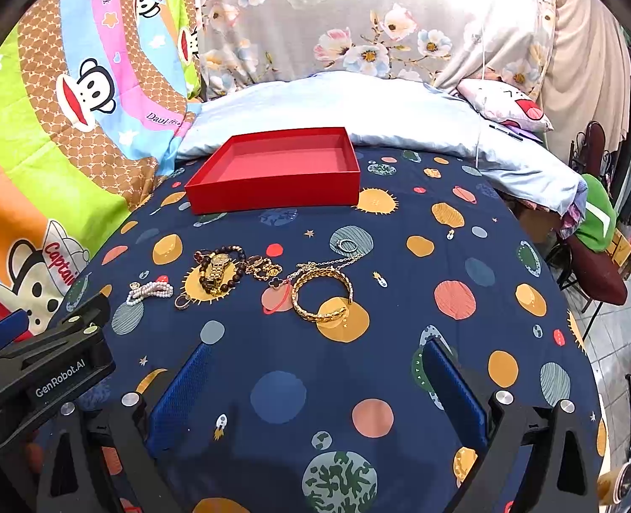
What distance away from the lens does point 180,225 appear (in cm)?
34.8

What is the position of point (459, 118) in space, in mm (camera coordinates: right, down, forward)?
(490, -481, 711)

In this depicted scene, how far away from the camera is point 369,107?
27.47 inches

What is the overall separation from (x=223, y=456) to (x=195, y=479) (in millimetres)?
32

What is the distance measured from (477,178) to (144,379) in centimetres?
60.2

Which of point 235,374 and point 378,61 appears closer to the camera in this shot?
point 235,374

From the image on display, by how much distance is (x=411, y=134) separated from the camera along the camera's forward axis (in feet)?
1.680

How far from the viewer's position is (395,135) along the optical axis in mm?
500

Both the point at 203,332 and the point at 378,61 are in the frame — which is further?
the point at 378,61

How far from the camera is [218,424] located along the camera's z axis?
156mm

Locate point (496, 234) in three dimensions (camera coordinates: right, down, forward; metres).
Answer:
(0.253, -0.034, 0.302)

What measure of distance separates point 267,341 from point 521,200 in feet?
2.170

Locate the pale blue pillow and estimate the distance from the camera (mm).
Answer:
[358,109], 668 mm

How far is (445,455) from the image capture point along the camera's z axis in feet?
0.420

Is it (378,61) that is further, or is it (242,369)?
(378,61)

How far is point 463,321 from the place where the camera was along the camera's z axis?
210 mm

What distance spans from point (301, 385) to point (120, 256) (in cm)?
31.6

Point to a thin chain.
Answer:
[329,264]

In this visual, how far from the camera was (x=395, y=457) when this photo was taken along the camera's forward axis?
0.440ft
